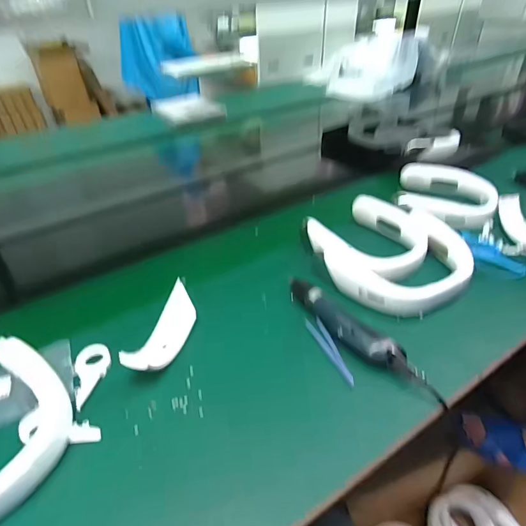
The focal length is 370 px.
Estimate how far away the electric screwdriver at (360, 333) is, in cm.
53.2
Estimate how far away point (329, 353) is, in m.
0.507
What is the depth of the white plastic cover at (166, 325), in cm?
53.3
